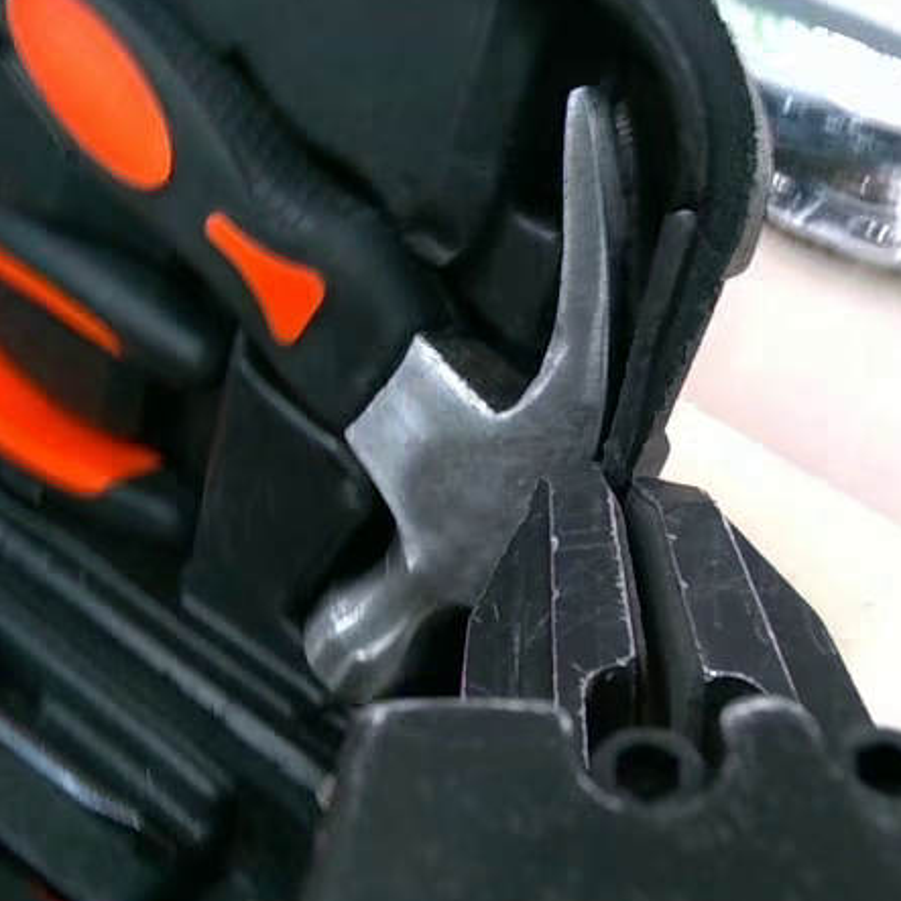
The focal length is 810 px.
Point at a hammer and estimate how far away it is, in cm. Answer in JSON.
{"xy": [487, 454], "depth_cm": 11.3}
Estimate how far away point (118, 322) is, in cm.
13.6
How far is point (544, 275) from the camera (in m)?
0.110
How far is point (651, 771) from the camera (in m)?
0.064
